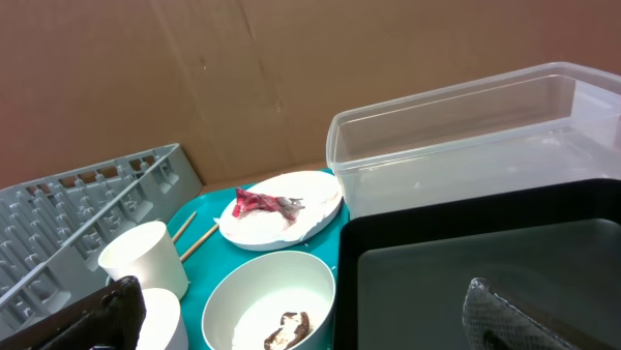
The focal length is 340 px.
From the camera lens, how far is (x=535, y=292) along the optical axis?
0.28 m

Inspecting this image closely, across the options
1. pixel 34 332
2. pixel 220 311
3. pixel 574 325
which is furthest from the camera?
pixel 220 311

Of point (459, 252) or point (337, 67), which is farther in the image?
point (337, 67)

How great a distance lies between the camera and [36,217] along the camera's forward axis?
25.99 inches

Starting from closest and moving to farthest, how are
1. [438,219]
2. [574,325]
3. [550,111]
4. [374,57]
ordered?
[574,325] < [438,219] < [550,111] < [374,57]

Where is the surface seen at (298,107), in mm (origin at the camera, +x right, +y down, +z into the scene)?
(-22, -123, 610)

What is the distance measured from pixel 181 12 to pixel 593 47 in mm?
649

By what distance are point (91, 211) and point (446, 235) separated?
682mm

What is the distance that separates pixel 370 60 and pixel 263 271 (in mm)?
384

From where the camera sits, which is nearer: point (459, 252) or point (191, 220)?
point (459, 252)

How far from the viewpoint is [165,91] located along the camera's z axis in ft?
2.05

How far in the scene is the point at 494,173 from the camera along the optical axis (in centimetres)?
35.1

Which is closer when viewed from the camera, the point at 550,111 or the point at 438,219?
the point at 438,219

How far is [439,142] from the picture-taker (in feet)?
1.70

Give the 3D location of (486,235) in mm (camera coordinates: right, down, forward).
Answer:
(184, 63, 353)

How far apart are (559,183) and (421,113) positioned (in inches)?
8.42

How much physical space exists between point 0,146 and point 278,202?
28.58 inches

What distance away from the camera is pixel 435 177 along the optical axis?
0.36 m

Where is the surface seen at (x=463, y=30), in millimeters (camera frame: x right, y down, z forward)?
(237, -224, 522)

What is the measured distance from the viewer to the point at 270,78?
59.0 centimetres

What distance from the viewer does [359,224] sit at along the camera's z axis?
371 millimetres

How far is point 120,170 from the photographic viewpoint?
2.303 feet

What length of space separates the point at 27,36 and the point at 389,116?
0.68 m
